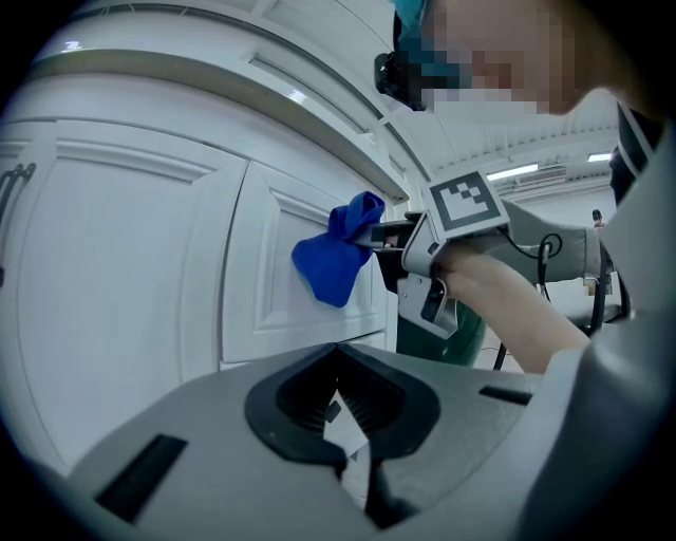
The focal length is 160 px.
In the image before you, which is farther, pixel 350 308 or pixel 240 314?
pixel 350 308

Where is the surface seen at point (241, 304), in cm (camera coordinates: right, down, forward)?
(-9.4, 3.5, 14.4)

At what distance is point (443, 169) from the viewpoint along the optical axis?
2.545 meters

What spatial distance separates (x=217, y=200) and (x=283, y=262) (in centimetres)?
10.0

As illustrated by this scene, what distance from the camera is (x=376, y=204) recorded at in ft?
0.669

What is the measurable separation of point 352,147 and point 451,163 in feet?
11.884

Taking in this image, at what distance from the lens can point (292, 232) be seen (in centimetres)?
19.5

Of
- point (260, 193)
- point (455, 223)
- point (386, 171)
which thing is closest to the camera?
point (455, 223)

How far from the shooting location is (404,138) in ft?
6.306

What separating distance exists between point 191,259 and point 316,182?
193 mm

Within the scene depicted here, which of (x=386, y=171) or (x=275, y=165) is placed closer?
(x=275, y=165)

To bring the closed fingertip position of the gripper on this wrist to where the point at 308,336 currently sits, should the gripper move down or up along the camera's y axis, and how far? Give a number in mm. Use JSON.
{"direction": "down", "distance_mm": 31}

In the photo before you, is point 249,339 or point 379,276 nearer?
point 249,339

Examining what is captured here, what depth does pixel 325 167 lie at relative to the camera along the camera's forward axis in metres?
0.240

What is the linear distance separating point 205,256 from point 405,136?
9.569 feet

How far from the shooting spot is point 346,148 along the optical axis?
245mm

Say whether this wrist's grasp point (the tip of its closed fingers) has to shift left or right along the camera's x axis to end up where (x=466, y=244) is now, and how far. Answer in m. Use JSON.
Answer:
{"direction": "right", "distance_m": 0.125}

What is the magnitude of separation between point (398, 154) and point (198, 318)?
2992 mm

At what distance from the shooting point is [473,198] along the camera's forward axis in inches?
4.22

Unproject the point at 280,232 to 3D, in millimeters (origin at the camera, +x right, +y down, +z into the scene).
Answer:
(-66, -45, 183)

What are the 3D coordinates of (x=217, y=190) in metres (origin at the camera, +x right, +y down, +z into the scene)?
(-0.122, -0.082, 0.132)

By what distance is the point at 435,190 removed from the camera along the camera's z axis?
0.130 meters

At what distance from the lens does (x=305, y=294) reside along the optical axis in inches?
8.01

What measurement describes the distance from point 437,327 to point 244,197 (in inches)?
9.60

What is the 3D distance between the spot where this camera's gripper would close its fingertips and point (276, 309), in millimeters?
98

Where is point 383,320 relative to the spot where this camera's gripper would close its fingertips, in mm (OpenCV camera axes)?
(93, 52, 207)

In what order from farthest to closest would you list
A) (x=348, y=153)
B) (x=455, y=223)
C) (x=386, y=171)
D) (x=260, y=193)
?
(x=386, y=171), (x=348, y=153), (x=260, y=193), (x=455, y=223)
